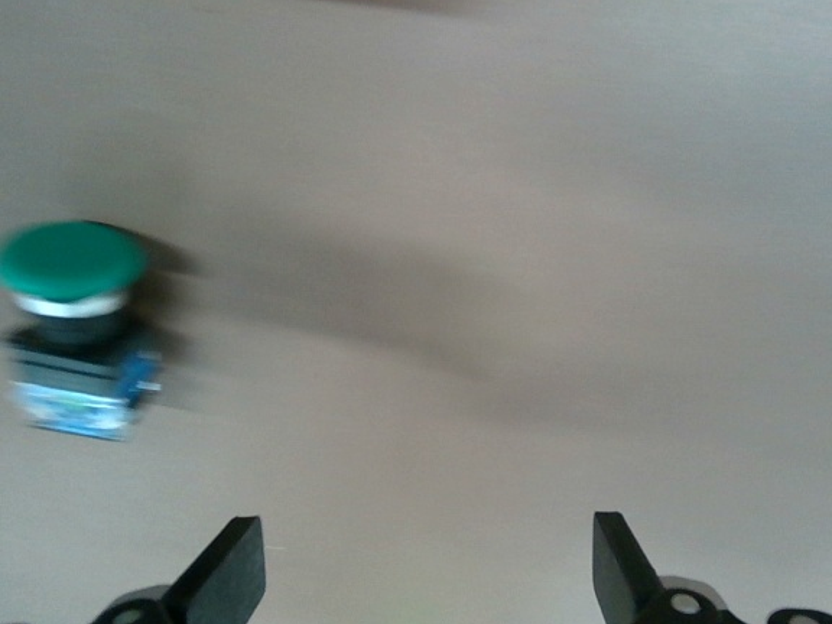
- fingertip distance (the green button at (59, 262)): 14.6 cm
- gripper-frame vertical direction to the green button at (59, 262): up
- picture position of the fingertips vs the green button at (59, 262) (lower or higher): lower
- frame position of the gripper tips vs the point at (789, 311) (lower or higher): lower
